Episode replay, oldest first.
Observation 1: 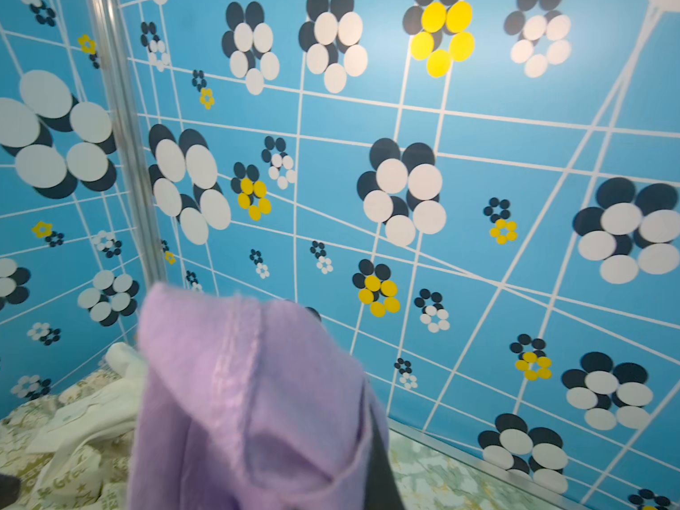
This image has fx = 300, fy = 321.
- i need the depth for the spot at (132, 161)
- 717 mm
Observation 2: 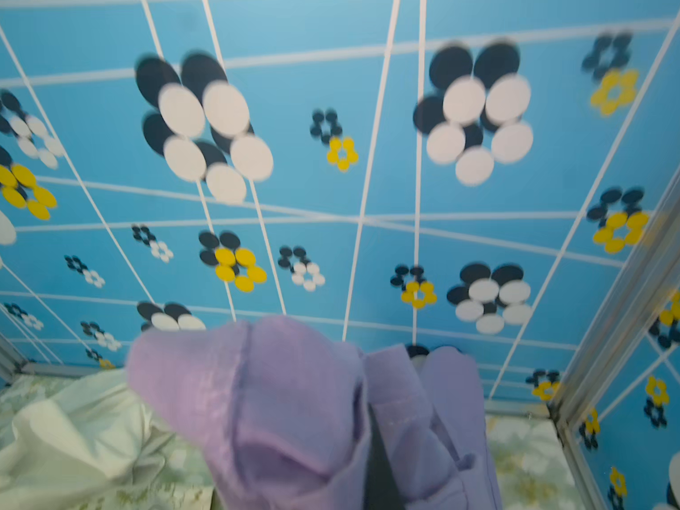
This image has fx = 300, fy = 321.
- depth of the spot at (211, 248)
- 469 mm
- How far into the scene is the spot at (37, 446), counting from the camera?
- 466 mm
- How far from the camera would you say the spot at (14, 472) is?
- 455 mm
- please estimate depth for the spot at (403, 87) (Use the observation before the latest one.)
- 457 mm
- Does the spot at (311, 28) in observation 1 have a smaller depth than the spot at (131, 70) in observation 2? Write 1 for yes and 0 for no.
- 0
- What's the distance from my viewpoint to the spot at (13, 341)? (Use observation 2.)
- 692 mm
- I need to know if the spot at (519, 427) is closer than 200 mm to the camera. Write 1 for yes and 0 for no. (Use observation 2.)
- 0
